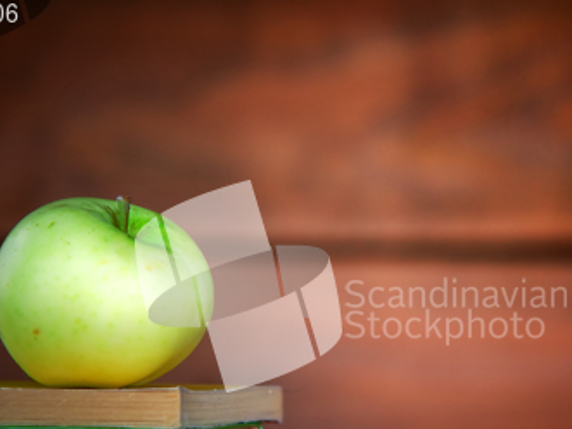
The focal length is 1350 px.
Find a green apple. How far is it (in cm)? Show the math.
Location: (88, 296)
Edges: (2, 246), (185, 355)
Span in the image = √((185 - 2)² + (355 - 246)²) = 213 px
Physical span ≈ 7.4 cm
Distance = focal length × physical span / span in the image = 1350 × 7.4 / 213 = 46.9 cm
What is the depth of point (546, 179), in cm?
64.5
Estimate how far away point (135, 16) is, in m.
0.653
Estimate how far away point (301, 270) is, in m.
0.654
